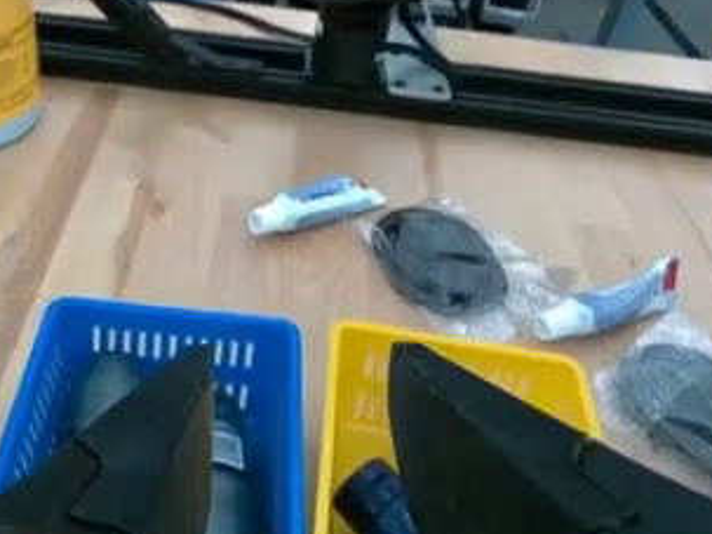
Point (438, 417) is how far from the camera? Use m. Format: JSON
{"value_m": 0.090}
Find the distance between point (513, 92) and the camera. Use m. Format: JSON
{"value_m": 0.647}
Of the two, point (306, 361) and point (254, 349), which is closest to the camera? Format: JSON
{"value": "point (254, 349)"}
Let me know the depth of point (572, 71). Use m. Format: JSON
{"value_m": 0.711}
